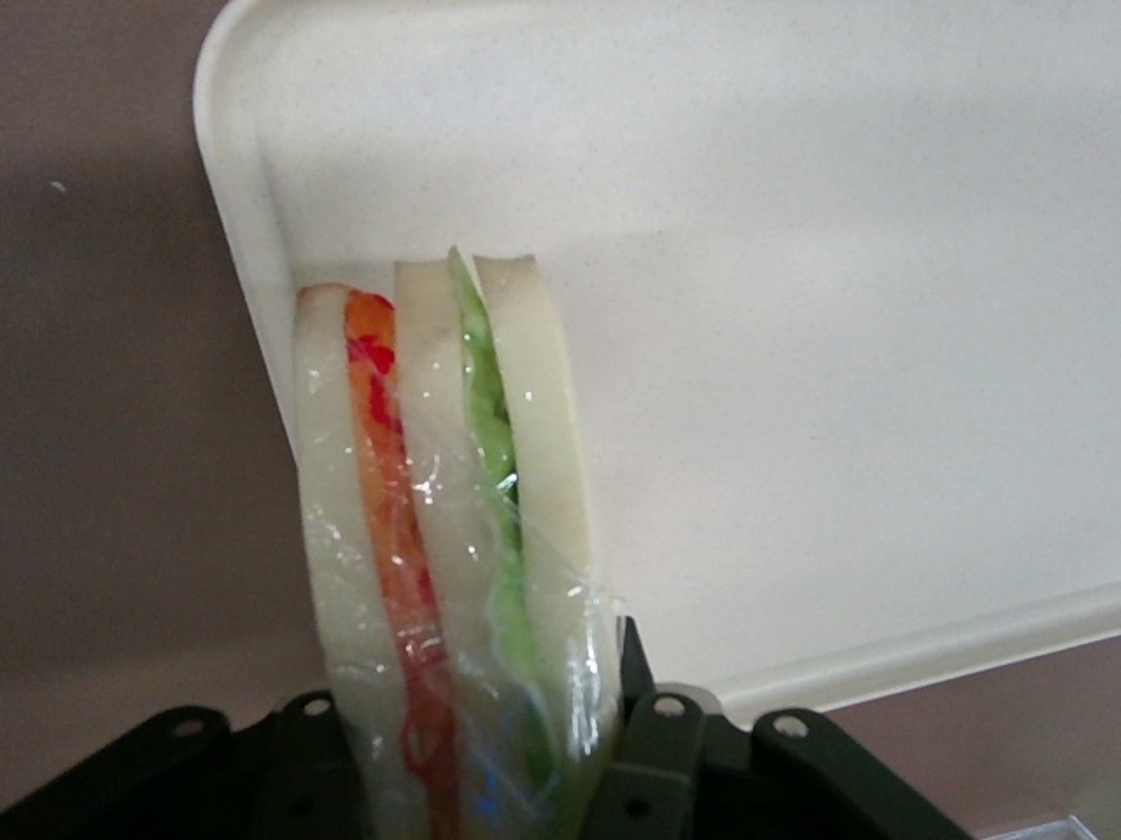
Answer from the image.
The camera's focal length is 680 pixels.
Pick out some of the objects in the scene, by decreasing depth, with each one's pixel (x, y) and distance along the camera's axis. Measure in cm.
1. white tray: [838, 286], 21.2 cm
2. clear plastic object: [466, 616], 11.8 cm

